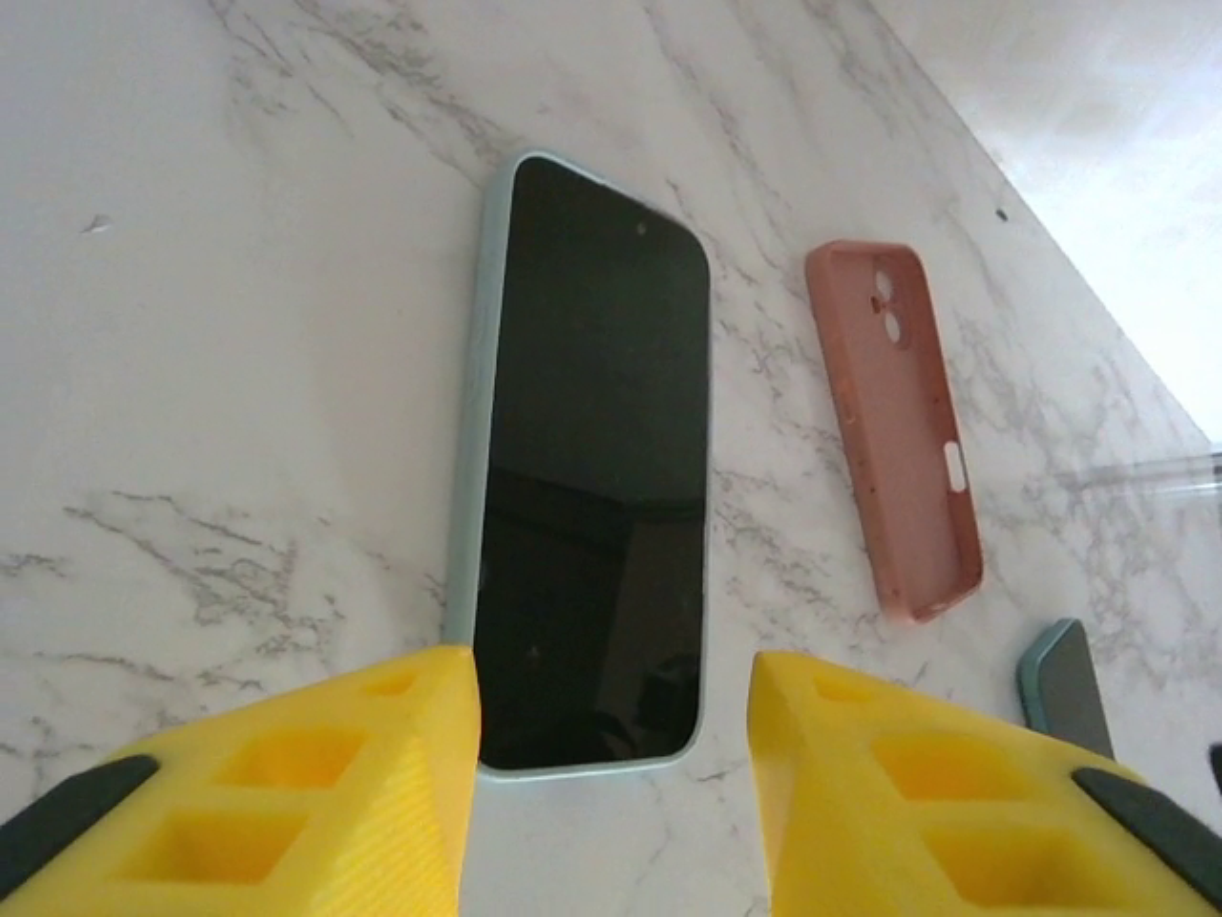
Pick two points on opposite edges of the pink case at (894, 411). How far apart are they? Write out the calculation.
Physical span ≈ 15.2 cm
Edges: (857, 242), (940, 613)
Span in pixels = √((940 - 857)² + (613 - 242)²) = 380 px
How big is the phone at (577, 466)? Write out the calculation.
Physical span ≈ 15.1 cm
Edges: (575, 777), (580, 169)
Span in pixels = √((580 - 575)² + (777 - 169)²) = 608 px
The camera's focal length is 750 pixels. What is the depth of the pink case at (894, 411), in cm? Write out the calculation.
Depth = focal length × physical span / span in pixels = 750 × 15.2 / 380 = 30.0 cm
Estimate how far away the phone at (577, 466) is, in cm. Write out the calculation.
Depth = focal length × physical span / span in pixels = 750 × 15.1 / 608 = 18.6 cm
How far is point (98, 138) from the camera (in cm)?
13.5
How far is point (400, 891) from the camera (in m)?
0.064
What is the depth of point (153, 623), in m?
0.128
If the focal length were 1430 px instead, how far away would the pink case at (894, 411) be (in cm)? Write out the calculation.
Depth = focal length × physical span / span in pixels = 1430 × 15.2 / 380 = 57.2 cm
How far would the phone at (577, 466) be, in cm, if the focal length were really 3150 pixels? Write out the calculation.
Depth = focal length × physical span / span in pixels = 3150 × 15.1 / 608 = 78.2 cm
